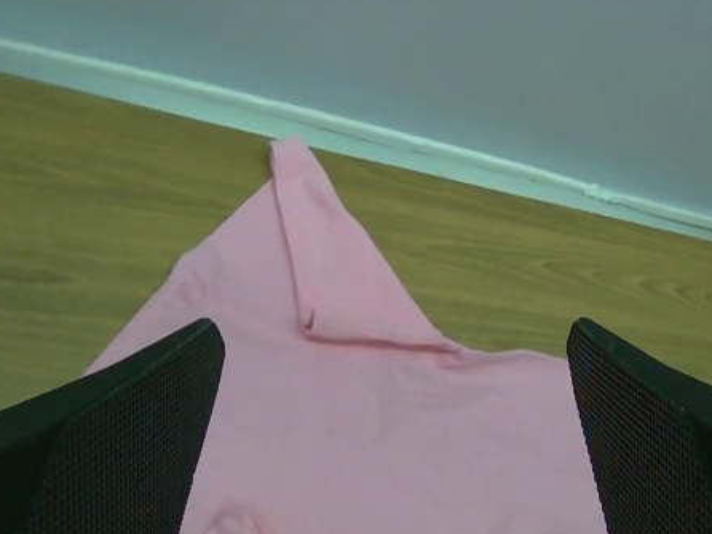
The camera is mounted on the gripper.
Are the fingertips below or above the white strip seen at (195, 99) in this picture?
The fingertips appear below the white strip seen at (195, 99) in the picture.
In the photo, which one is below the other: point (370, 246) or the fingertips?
In the photo, the fingertips are below point (370, 246).
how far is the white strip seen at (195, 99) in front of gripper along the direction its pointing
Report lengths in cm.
32.7 cm.
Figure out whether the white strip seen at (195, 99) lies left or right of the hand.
I'd say left.
